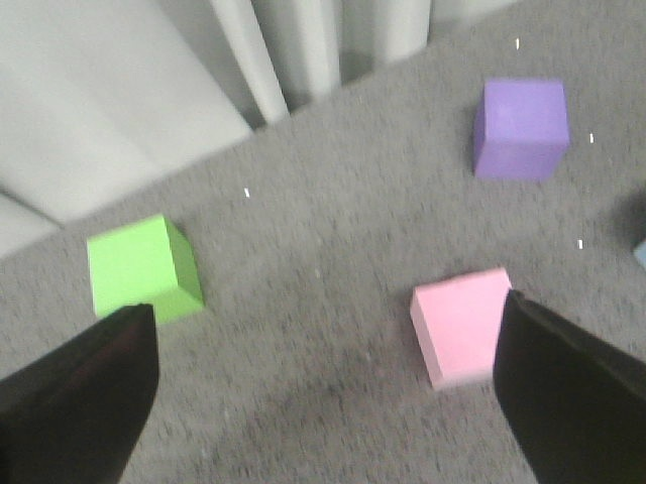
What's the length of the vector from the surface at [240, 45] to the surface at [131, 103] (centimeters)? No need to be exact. 10 centimeters
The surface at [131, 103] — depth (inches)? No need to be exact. 15 inches
